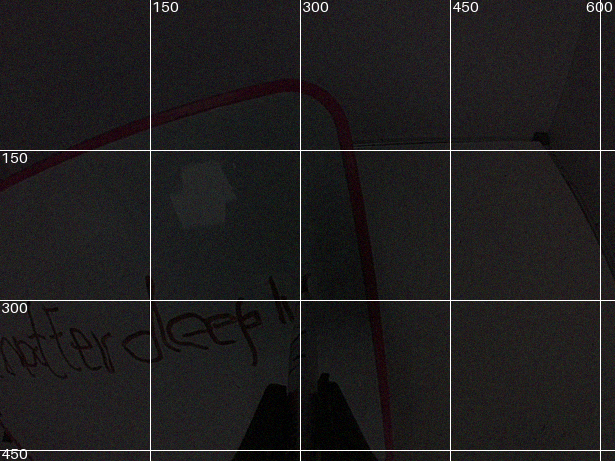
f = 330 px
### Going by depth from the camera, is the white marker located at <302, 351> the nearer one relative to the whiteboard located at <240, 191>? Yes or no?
yes

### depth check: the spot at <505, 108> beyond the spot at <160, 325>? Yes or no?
yes

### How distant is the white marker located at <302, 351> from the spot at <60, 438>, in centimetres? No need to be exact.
roughly 25 cm

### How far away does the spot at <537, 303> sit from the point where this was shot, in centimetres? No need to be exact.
roughly 29 cm

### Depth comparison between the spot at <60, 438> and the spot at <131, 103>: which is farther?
the spot at <131, 103>

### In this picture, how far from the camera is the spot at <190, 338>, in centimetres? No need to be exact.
roughly 16 cm

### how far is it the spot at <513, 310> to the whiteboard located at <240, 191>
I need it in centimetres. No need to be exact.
roughly 30 cm

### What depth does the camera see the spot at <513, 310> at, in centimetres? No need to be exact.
roughly 29 cm

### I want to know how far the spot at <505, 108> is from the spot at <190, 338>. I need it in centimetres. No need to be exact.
roughly 54 cm

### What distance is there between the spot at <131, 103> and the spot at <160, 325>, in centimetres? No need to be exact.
roughly 45 cm

